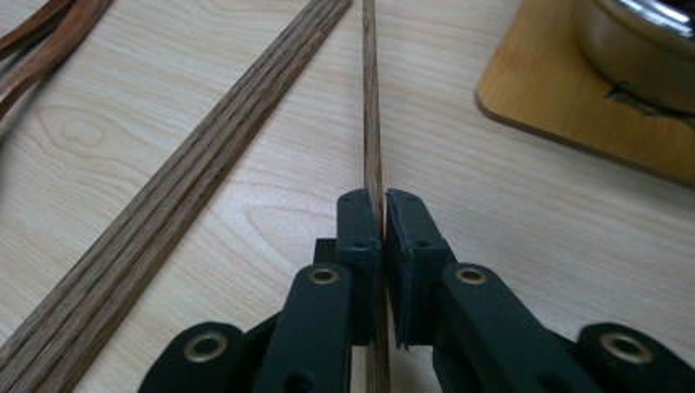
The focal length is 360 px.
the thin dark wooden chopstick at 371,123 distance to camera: 0.138 m.
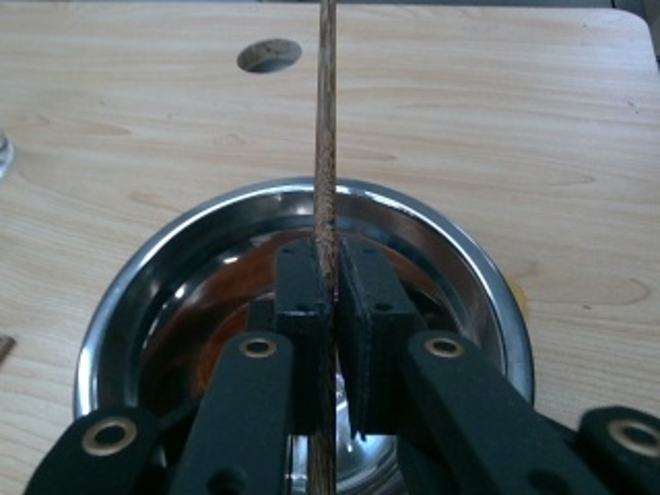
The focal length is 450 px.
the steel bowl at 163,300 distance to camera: 0.164 m.
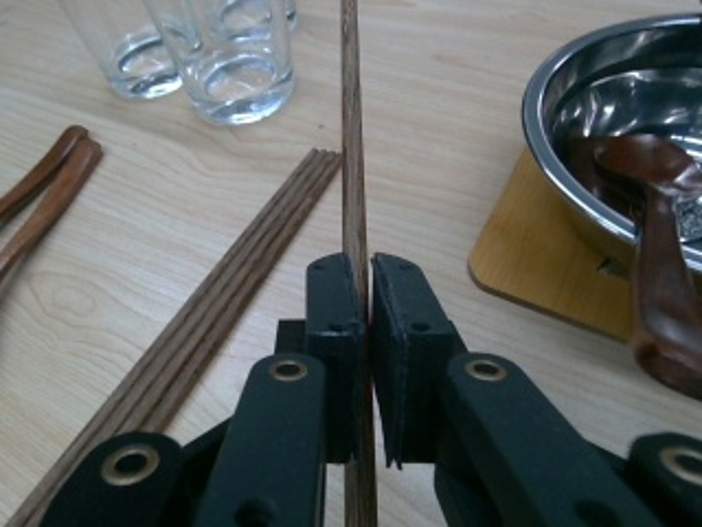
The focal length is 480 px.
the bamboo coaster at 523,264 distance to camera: 0.197 m.
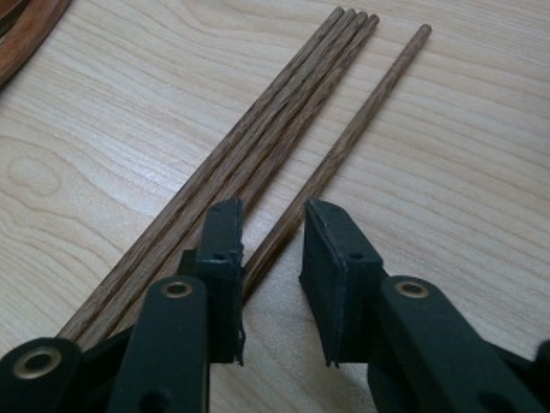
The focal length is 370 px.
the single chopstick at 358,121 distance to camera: 0.134 m.
